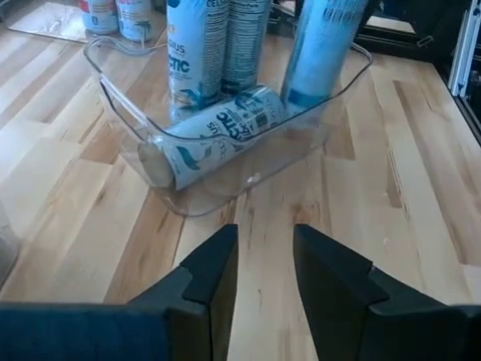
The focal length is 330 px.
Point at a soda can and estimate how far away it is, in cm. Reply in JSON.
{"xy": [99, 16], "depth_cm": 48.9}
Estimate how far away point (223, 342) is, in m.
0.076
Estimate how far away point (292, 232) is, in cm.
31.1
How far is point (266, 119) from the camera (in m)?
0.343
